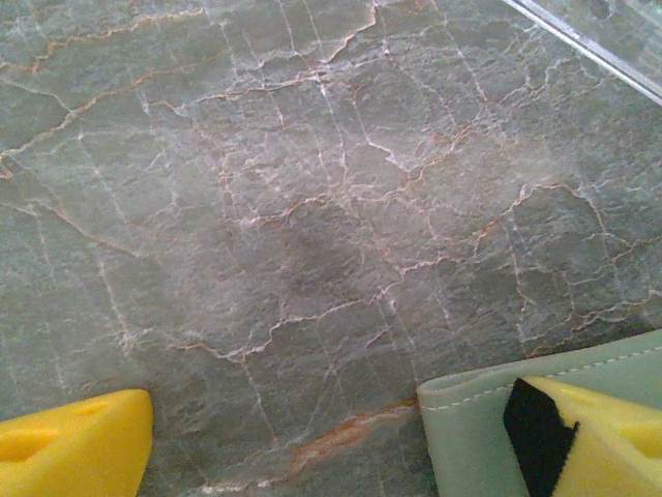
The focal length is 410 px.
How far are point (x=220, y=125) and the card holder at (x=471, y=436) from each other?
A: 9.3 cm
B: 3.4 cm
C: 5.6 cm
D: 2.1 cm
A: 9.3 cm
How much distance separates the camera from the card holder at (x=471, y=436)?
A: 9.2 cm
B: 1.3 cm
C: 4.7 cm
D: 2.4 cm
A: 9.2 cm
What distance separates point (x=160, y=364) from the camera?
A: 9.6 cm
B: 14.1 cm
A: 9.6 cm
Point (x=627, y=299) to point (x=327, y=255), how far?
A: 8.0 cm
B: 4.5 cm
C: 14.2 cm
A: 8.0 cm
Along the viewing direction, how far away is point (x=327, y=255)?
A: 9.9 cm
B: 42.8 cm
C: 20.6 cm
A: 9.9 cm
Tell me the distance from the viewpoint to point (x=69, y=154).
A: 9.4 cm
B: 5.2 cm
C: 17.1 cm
A: 9.4 cm
